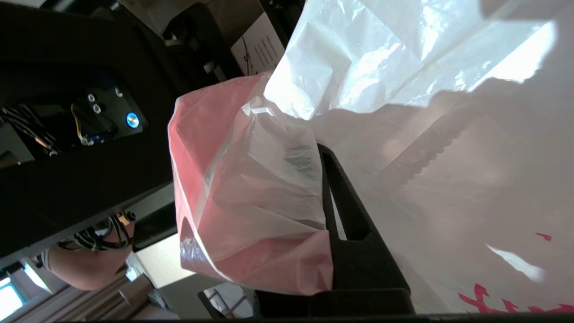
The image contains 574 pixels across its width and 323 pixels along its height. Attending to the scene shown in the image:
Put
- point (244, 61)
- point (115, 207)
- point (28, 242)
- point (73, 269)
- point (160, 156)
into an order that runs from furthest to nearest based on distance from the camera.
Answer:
point (73, 269), point (244, 61), point (160, 156), point (115, 207), point (28, 242)

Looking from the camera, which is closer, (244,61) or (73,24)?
(73,24)

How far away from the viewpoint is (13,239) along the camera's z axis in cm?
13.8

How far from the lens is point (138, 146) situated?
0.232m

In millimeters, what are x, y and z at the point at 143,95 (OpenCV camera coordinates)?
(-134, -61, 263)

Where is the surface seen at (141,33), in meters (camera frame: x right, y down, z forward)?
(-0.151, -0.131, 0.291)

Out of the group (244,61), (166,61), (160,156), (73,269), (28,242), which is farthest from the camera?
(73,269)

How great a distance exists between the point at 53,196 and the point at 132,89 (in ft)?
0.409

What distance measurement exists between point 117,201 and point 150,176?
0.038 metres

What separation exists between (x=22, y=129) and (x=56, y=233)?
21.0cm

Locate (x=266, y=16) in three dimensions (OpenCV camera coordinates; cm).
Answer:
(-2.8, -17.8, 35.0)

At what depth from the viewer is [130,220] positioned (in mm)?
332

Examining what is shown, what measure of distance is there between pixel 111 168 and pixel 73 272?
0.988m

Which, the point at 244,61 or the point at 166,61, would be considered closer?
the point at 166,61

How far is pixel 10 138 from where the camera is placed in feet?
0.970

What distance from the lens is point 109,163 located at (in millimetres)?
202

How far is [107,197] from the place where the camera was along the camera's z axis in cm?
18.9

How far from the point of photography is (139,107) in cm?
25.3

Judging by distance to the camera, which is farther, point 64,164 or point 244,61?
point 244,61

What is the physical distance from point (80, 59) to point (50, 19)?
0.107 ft

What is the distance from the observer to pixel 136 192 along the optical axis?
0.211 m

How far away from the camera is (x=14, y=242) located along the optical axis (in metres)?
0.138

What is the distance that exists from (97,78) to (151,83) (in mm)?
44
